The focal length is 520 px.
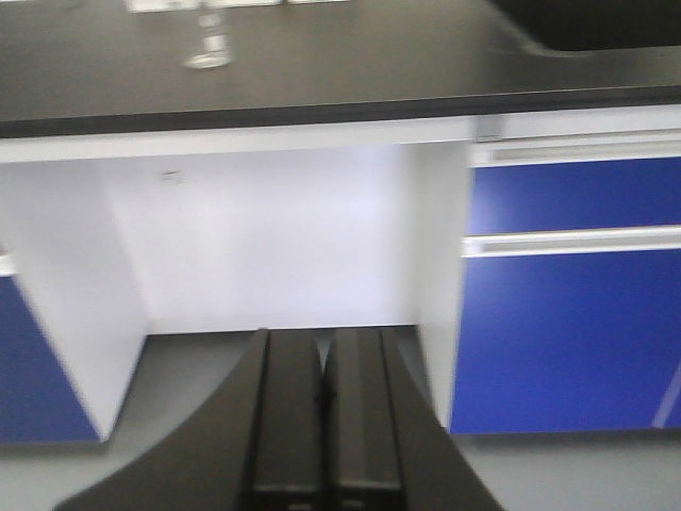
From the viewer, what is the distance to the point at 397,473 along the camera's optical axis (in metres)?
0.071

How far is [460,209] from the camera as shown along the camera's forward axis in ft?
2.521

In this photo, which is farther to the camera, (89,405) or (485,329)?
(89,405)

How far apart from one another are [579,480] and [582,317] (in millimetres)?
442

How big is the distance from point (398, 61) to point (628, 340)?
53.7cm

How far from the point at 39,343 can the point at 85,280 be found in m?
0.163

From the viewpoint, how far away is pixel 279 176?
1110 mm

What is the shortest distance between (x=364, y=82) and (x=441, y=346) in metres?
0.527

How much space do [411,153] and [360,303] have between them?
44.0cm

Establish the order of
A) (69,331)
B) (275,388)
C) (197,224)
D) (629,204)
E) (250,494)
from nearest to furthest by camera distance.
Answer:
(250,494) < (275,388) < (629,204) < (69,331) < (197,224)

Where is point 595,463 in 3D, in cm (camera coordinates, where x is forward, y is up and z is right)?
(102.5, -44.9, 51.7)

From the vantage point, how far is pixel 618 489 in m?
1.001

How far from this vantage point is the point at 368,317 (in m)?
1.343

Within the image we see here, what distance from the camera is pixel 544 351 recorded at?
81.7cm

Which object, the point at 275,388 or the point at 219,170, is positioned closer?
the point at 275,388

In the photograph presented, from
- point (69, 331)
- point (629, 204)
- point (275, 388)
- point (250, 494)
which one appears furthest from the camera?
point (69, 331)

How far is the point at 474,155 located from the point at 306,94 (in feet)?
0.766

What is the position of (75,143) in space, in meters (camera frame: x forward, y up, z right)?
(0.655, 0.110, -0.313)

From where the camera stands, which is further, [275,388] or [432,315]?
[432,315]

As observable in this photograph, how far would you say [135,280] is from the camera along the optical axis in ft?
4.114

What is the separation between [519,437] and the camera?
1079 mm

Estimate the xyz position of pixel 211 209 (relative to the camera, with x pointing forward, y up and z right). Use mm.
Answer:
(1161, 50, -258)

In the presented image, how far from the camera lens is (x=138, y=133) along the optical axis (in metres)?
0.645
